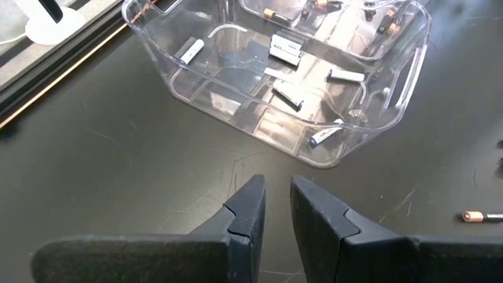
If the picture were reflected across its vertical centre line, is the dark copper-tipped battery at pixel (472, 216) then to the right or left of the white battery at pixel (339, 74)?
left
Someone told to hand over the left one of the dark copper-tipped battery at pixel (472, 216) and the white battery at pixel (339, 74), as seen in this photo, gives the dark copper-tipped battery at pixel (472, 216). Was that wrong?
yes
Is the silvery-white battery at pixel (318, 137) inside a full-height crop that spans from the image's right edge to the gripper?
yes
